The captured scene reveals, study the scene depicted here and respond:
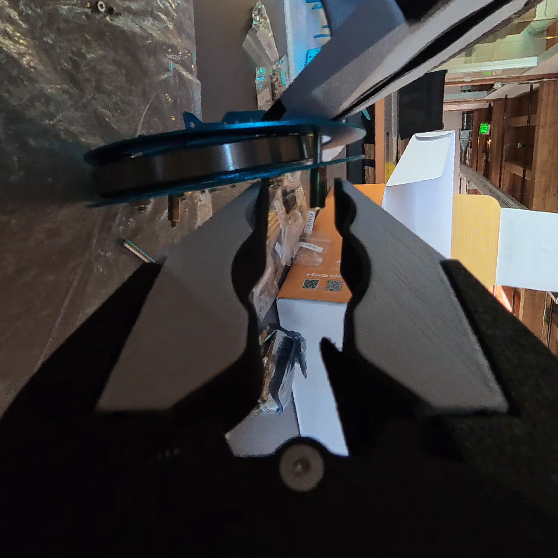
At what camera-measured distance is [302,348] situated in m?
0.385

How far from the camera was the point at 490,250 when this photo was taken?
1.243 meters

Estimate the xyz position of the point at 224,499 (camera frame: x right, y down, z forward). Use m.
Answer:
(-0.006, 0.027, 0.054)

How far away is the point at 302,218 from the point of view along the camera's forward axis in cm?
44.0

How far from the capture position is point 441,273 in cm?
8.8

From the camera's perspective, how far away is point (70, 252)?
0.558ft

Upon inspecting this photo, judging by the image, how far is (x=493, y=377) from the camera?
0.068 meters

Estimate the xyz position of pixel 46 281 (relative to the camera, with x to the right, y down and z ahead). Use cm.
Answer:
(-9.1, -0.2, 16.2)

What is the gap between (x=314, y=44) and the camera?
44.4cm

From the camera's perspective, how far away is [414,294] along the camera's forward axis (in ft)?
0.275

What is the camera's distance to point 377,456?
57mm

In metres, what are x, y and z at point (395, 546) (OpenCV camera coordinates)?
(0.014, 0.030, 0.049)
